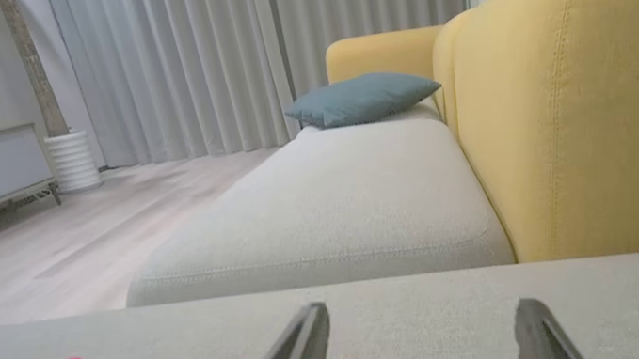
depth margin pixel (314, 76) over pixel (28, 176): 2.8ft
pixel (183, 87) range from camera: 13.3ft
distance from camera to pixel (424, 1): 11.8ft
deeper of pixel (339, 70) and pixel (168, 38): pixel (168, 38)
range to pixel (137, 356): 1.2ft
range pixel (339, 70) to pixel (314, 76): 2.9ft
